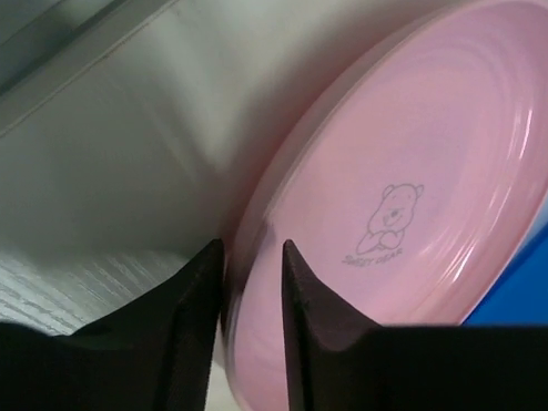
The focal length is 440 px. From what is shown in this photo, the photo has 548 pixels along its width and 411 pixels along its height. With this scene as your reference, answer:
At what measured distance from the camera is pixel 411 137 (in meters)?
0.17

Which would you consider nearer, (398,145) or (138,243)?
(138,243)

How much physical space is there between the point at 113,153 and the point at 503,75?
0.16 m

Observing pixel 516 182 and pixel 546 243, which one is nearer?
pixel 516 182

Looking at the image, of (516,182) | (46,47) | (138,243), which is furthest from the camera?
(516,182)

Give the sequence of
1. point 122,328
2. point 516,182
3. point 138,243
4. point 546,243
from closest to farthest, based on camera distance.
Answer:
point 122,328, point 138,243, point 516,182, point 546,243

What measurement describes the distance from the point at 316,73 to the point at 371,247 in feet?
0.29

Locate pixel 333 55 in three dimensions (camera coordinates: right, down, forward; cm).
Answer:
(1.9, -4.8, 13.8)

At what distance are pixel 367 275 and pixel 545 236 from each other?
22.4 centimetres

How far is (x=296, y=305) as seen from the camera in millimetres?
91

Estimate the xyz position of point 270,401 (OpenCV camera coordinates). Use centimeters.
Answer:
(-0.2, 8.4, 18.8)

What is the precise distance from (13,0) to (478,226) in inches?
9.00

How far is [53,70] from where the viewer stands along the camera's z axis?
0.10 metres

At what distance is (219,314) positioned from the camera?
5.49 inches

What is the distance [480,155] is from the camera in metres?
0.21

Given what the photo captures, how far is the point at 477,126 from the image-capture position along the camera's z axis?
195 mm

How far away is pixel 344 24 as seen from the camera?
13.5 centimetres

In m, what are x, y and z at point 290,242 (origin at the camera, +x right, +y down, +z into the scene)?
(0.005, 0.012, 0.140)

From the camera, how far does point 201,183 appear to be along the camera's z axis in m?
0.13

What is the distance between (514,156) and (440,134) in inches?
2.51

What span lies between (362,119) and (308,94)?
0.02 metres

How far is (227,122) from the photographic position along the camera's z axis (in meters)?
0.13

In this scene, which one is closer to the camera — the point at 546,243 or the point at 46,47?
the point at 46,47
